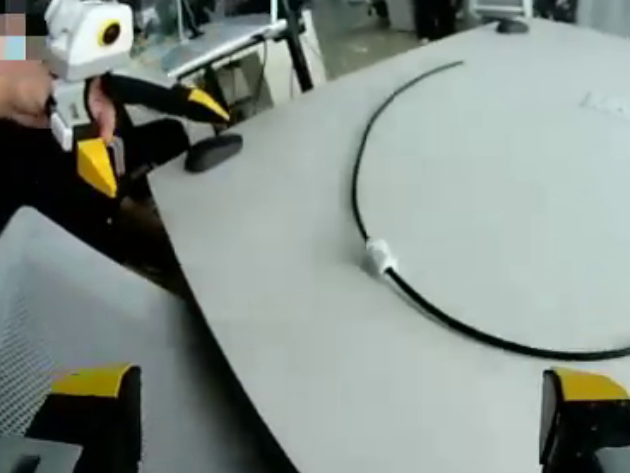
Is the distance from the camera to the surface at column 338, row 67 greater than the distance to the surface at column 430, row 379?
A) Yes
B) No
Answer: A)
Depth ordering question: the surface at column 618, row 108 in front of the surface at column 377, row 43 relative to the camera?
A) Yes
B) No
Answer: A)
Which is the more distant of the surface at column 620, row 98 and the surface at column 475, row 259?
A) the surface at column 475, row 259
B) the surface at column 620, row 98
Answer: B)
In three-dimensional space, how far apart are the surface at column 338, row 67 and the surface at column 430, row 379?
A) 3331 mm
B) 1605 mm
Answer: A)
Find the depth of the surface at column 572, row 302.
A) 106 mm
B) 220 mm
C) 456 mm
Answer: B)
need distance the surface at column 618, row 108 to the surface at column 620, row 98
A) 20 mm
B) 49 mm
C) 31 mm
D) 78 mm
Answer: B)
